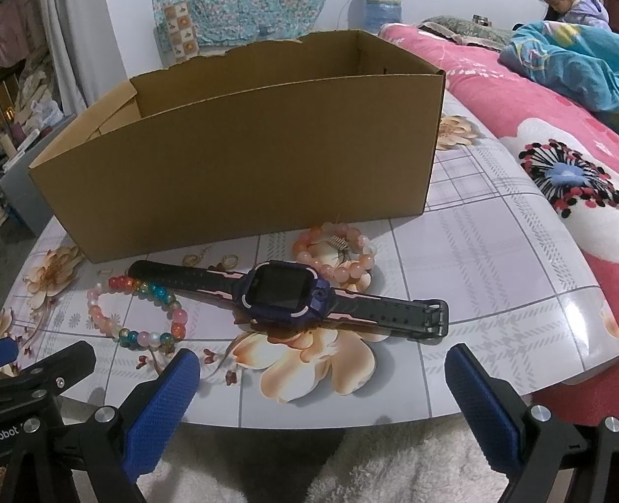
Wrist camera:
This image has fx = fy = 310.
Which one's further back, the spot at x=227, y=100 or the dark watch at x=283, y=291?
That would be the dark watch at x=283, y=291.
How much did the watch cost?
The photo doesn't show what the watch cost, so I can't tell.
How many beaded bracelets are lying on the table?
There are two beaded bracelets on the table.
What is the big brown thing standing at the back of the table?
An open cardboard box.
